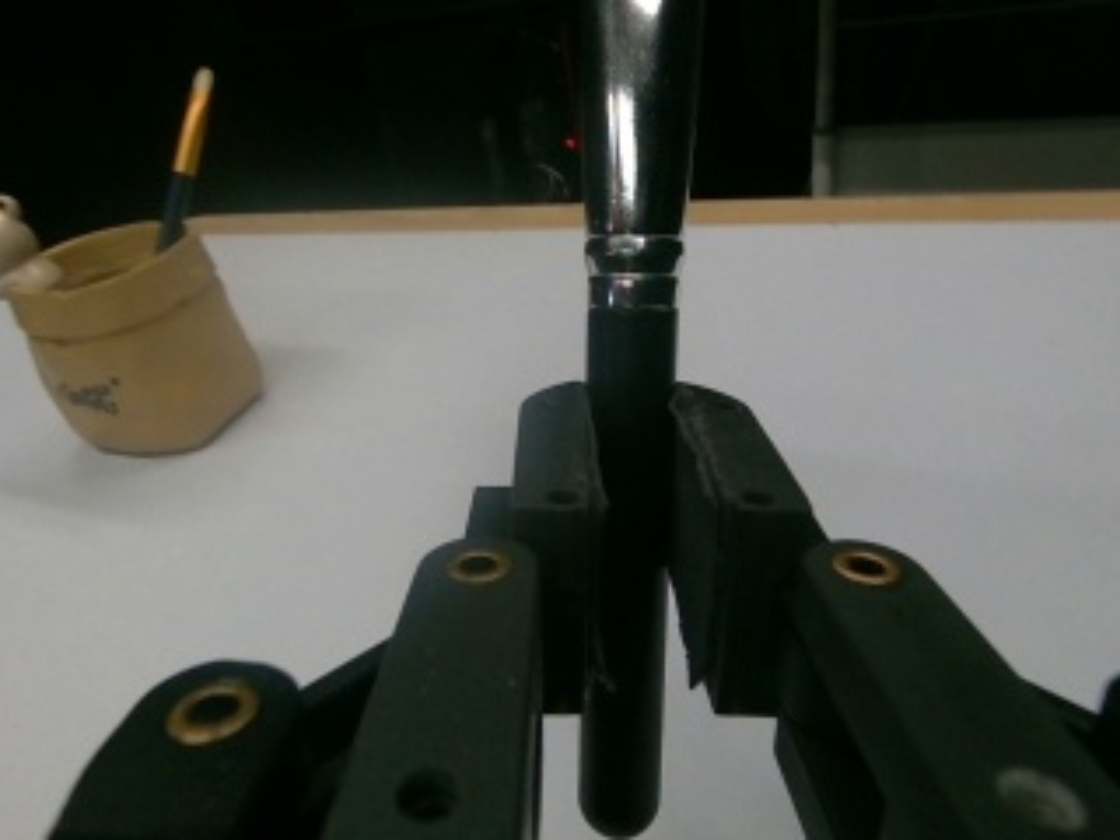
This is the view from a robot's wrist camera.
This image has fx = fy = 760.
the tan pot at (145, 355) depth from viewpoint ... 28.8 cm
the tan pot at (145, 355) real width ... 7.6 cm
